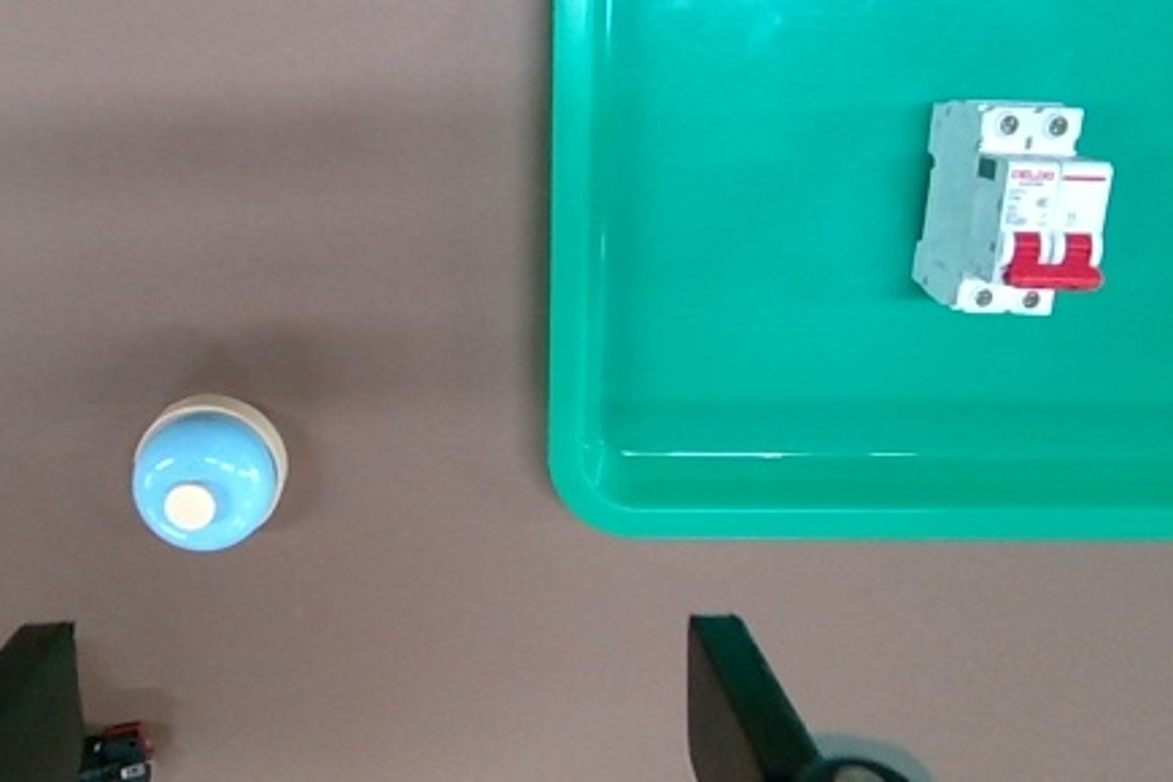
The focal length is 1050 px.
**Question:** If this image were rotated a full 360 degrees, on which side of the blue-topped round button located at (214, 462) would the circuit breaker located at (1017, 206) be, left or right?
**Answer:** right

**Question:** If the camera pans right, does the green tray located at (764, 22) leave the frame later or earlier than whatever is at the centre right now?
**Answer:** later

**Question:** When the circuit breaker located at (1017, 206) and the blue-topped round button located at (214, 462) are slid together sideways, which edge of the blue-topped round button located at (214, 462) makes contact, left or right?
**Answer:** right

